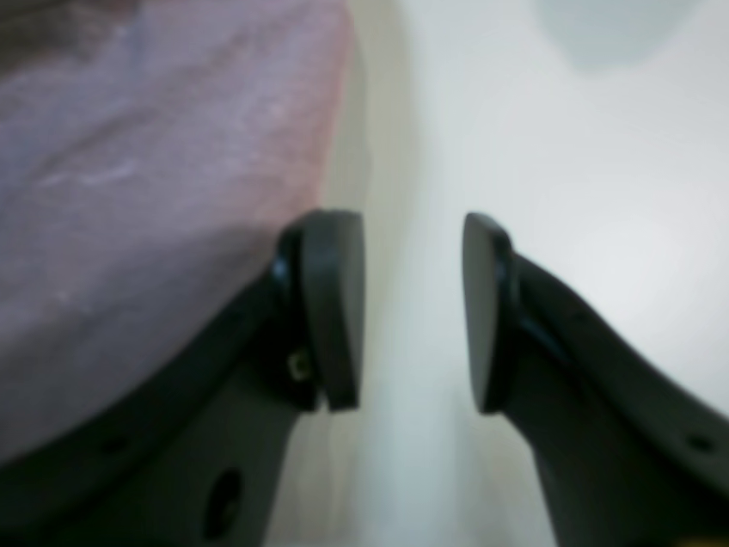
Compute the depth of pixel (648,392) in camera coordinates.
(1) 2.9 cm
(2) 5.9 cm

2

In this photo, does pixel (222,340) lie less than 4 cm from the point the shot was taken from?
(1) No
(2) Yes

1

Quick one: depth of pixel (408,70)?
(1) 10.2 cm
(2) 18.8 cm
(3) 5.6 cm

2

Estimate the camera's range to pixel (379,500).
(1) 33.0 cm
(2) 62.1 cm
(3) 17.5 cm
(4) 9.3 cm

3

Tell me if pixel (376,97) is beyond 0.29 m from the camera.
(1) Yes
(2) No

2

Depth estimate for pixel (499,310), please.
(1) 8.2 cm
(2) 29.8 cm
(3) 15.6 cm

1

